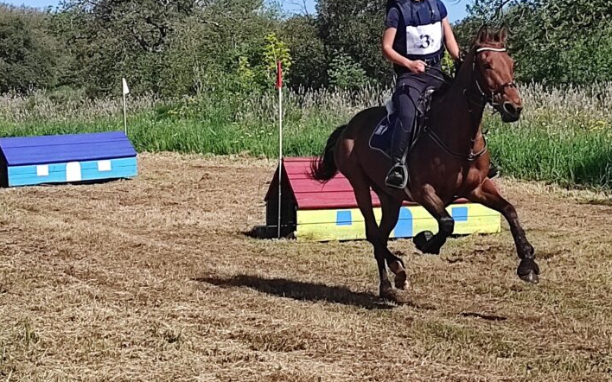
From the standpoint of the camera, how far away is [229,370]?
18.3 ft

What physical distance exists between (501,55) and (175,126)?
636 inches

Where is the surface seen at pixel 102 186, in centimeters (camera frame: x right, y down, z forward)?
(-337, -8, 1555)

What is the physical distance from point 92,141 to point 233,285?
28.9 ft

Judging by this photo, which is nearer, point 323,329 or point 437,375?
point 437,375

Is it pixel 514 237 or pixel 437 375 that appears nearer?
pixel 437 375

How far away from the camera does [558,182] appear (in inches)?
558

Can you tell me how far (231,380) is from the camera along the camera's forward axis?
539 cm

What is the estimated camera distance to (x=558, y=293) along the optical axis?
755 centimetres

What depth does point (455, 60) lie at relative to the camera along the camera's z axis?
695 cm

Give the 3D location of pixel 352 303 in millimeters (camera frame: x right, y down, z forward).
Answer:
(360, 879, 7387)

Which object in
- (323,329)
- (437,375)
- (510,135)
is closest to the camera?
(437,375)

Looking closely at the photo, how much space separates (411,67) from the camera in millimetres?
6924

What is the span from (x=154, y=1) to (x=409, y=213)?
24482 millimetres

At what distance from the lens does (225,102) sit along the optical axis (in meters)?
23.3

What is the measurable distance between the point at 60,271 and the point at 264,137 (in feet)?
37.6

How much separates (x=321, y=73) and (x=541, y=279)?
2406cm

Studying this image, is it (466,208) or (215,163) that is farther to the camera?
(215,163)

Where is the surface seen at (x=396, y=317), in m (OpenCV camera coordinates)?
(0.65, 0.92, 6.86)

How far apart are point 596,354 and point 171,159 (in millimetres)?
14621

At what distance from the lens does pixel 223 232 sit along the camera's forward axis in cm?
1111

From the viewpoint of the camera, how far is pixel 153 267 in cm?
893

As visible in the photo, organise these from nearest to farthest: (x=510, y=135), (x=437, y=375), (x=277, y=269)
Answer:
(x=437, y=375), (x=277, y=269), (x=510, y=135)
